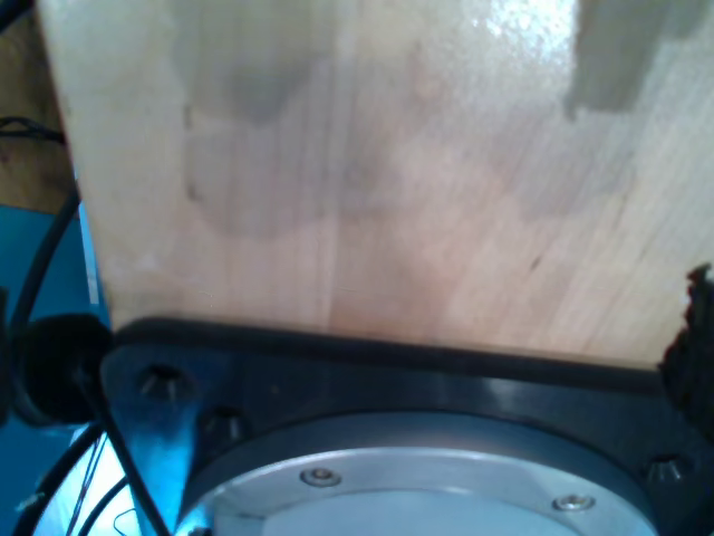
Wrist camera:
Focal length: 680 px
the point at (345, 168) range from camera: 11.0 cm
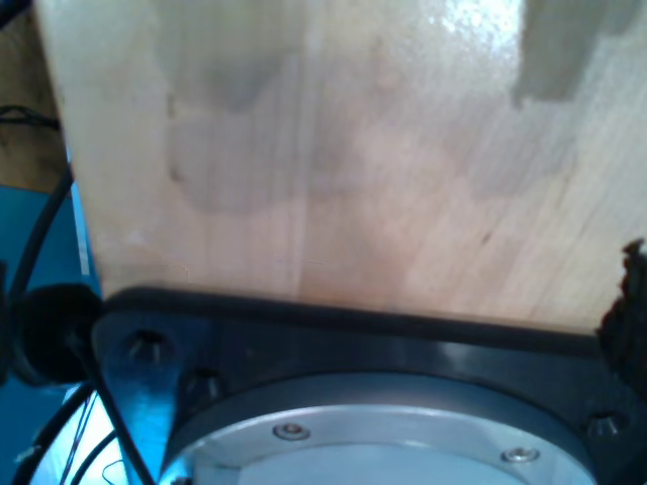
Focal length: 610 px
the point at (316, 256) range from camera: 12.8 cm
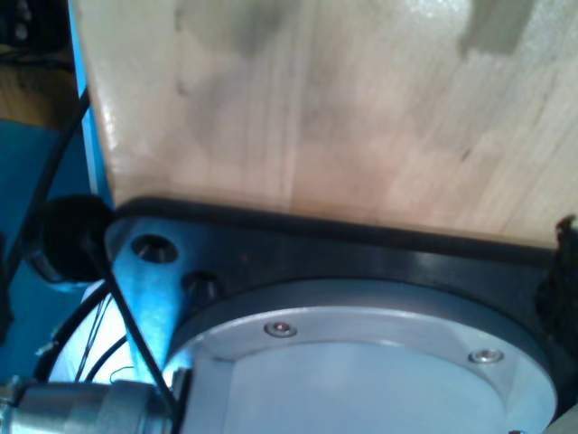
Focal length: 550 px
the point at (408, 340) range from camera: 14.1 cm
